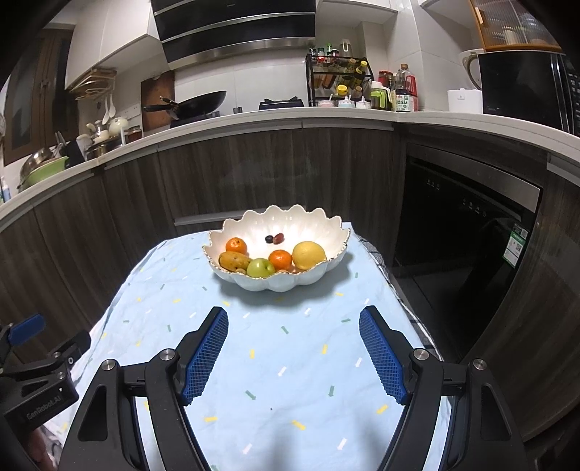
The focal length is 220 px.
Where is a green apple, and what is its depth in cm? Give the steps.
Pixel: (260, 267)
Endpoints: (247, 267), (274, 267)
Size in pixels = 274 - 247 = 27 px
Physical size ≈ 4.6 cm
Depth = focal length · physical size / size in pixels = 220 · 4.6 / 27 = 37.5 cm
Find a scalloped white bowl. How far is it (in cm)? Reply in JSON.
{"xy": [299, 226], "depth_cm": 53.0}
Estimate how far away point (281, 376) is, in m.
0.243
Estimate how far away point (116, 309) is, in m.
0.331
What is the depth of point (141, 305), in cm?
34.8
